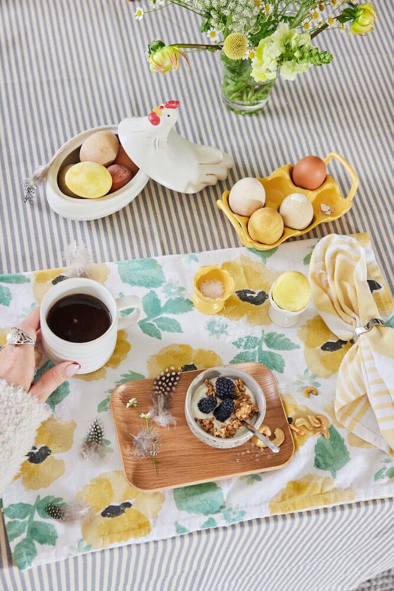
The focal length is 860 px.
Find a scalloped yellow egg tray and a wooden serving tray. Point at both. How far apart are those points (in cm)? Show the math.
Scalloped yellow egg tray: at (288, 187), depth ≈ 135.3 cm
Wooden serving tray: at (186, 446), depth ≈ 115.1 cm
Offset across the image ≈ 40.5 cm
Depth offset = 135.3 - 115.1 = 20.2 cm
Straight-line distance = √(offset across the image² + depth offset²) = √(40.5² + 20.2²) = 45.3 cm
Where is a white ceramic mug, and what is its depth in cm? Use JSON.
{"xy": [90, 348], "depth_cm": 112.3}
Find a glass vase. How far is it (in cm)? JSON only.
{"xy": [243, 87], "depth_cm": 142.0}
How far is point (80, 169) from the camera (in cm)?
126.2
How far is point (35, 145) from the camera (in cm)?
139.8
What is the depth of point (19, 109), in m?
1.435
